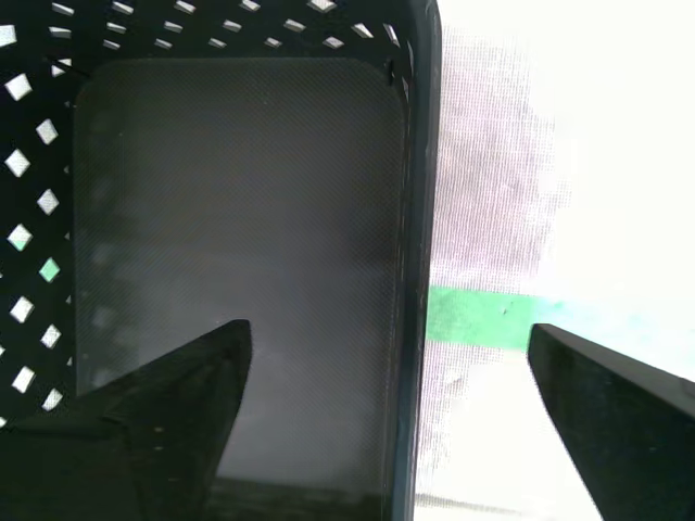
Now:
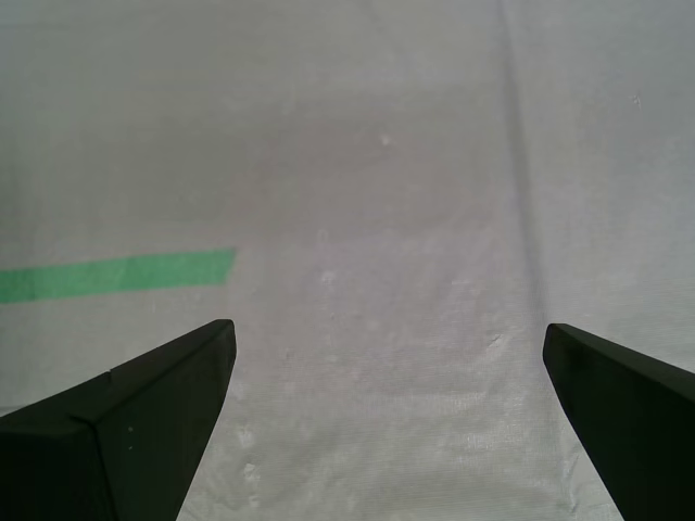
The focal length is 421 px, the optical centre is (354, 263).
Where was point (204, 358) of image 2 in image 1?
on the gripper
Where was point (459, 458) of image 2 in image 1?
out of view
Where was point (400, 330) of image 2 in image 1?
out of view
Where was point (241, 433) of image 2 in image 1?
out of view
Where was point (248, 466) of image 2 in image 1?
out of view
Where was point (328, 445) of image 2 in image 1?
out of view
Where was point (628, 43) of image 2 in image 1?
out of view
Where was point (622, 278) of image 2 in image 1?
out of view
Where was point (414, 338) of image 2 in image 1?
out of view
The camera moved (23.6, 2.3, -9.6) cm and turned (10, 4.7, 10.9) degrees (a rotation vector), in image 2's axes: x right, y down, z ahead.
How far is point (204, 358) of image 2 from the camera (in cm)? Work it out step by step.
In image 1: it moves with the camera, so can't triangulate
Estimated depth ≈ 8.7 cm
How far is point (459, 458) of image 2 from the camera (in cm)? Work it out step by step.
In image 1: out of view, so can't triangulate
Estimated depth ≈ 22.0 cm
